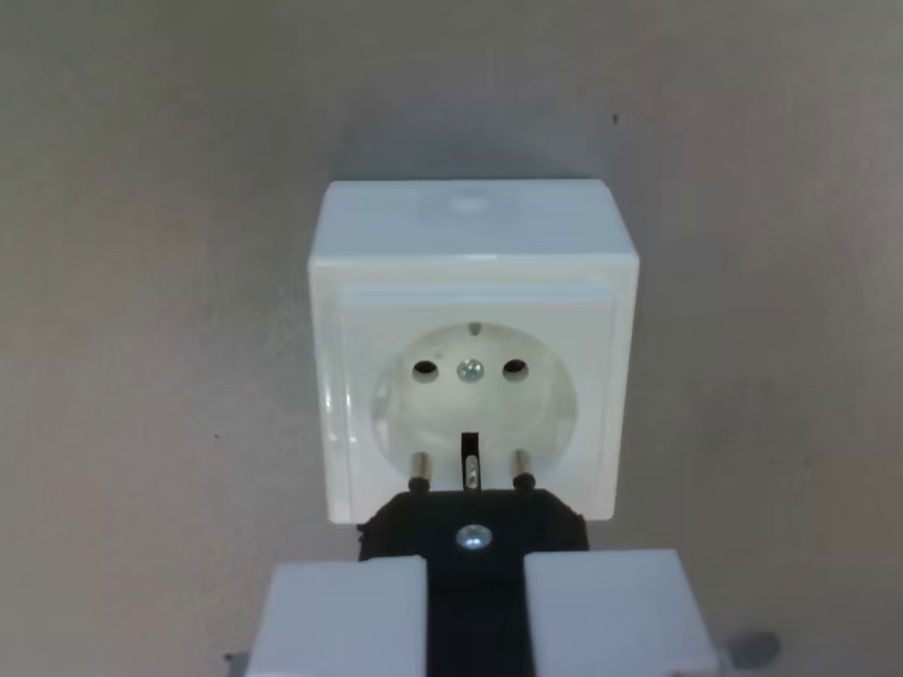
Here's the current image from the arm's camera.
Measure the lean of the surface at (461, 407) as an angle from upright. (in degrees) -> Approx. 82 deg.
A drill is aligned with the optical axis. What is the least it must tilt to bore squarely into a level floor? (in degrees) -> Approx. 26 deg.
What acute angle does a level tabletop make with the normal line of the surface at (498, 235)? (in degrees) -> Approx. 1 deg.
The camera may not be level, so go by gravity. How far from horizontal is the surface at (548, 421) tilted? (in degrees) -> Approx. 58 deg.
